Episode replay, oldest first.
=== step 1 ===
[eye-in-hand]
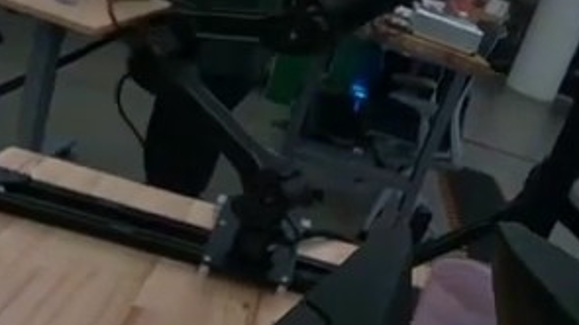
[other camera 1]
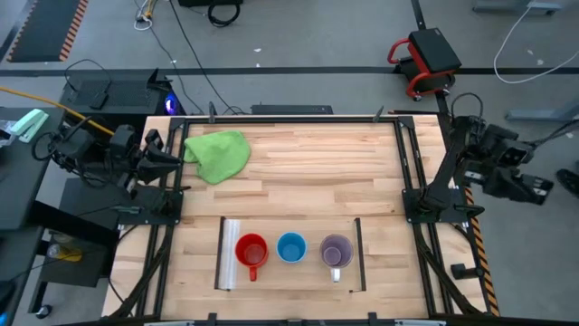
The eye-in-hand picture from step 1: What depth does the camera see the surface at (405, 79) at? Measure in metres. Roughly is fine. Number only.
2.95

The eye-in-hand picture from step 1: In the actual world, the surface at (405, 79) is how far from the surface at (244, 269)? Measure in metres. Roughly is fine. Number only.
2.21

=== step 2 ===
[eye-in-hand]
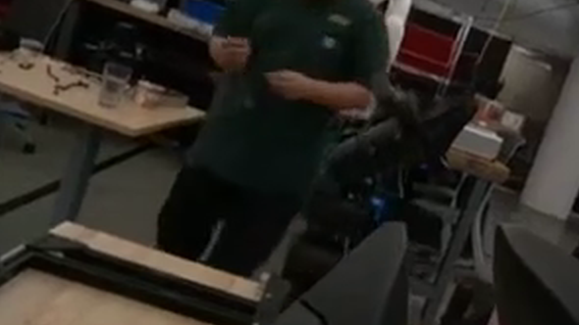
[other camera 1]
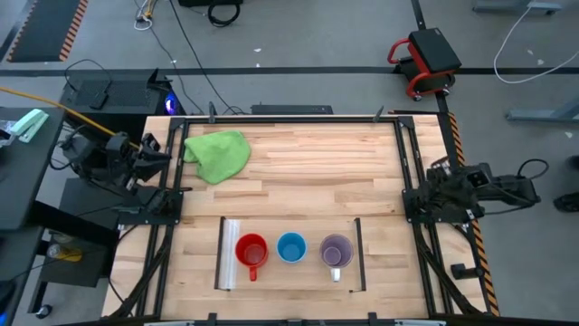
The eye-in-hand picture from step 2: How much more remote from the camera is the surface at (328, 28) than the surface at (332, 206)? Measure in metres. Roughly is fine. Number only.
0.95

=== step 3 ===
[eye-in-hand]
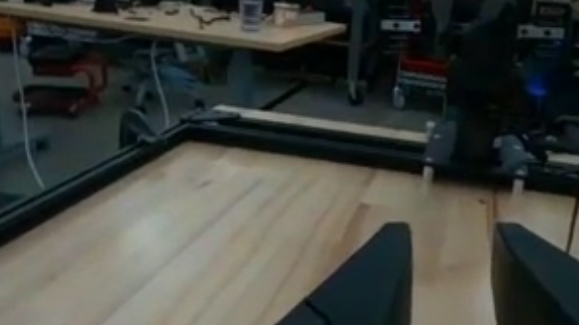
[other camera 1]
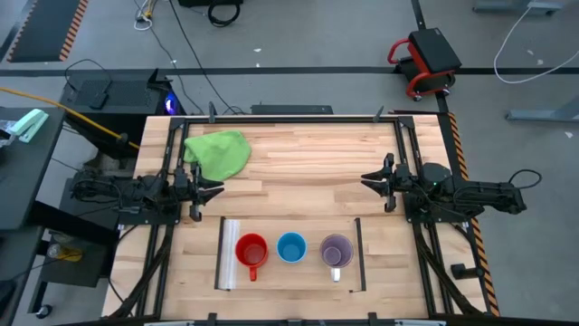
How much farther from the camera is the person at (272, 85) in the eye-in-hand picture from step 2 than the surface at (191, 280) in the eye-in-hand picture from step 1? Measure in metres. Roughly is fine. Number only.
0.94

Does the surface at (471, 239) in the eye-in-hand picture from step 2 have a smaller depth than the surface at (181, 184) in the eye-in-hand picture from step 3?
no

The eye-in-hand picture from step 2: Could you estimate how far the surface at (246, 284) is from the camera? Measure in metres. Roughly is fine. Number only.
1.03

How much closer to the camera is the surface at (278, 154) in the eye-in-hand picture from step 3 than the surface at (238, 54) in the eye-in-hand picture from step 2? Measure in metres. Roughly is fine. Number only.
1.04

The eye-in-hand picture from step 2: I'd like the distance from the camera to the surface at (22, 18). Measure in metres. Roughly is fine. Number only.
3.65

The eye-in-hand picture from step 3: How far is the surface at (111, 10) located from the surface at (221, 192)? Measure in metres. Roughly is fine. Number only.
1.97

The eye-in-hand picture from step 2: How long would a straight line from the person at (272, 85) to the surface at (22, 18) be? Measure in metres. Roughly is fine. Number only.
2.35

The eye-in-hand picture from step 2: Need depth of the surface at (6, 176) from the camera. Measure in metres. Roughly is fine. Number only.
3.65

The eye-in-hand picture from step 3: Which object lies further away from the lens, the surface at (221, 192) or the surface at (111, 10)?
surface at (111, 10)

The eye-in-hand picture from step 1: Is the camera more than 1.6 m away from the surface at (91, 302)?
no

